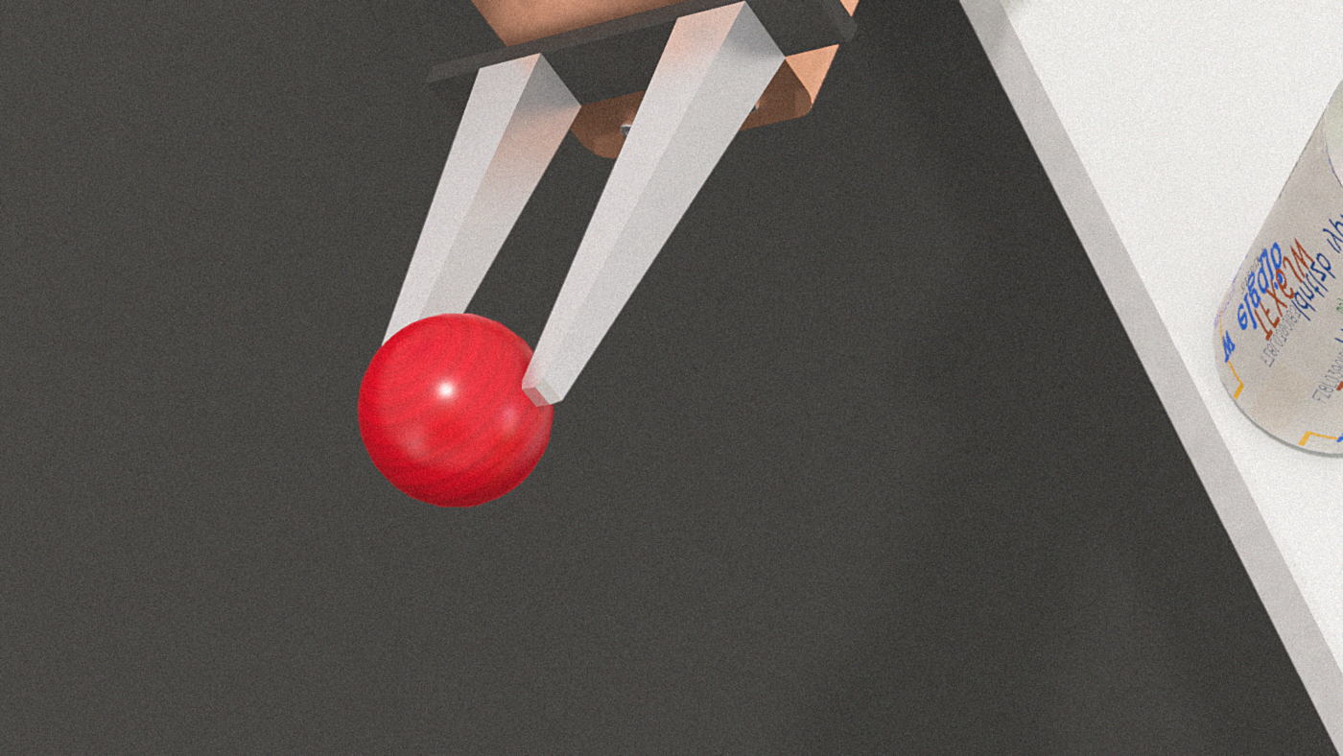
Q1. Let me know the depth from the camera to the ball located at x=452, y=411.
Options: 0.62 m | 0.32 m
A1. 0.62 m

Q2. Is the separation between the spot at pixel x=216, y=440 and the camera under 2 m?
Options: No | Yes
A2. Yes

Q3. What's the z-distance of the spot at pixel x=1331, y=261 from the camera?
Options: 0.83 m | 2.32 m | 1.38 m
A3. 0.83 m

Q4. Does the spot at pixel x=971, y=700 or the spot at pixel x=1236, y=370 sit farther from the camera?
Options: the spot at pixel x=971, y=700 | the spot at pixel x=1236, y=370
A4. the spot at pixel x=971, y=700

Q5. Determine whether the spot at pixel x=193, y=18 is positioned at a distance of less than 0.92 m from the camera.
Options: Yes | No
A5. No

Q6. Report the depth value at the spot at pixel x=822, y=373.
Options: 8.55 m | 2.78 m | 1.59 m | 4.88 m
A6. 1.59 m

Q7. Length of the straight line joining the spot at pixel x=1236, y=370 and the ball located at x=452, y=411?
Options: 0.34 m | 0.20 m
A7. 0.34 m

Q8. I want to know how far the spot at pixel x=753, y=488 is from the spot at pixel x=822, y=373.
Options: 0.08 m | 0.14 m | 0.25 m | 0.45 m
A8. 0.08 m

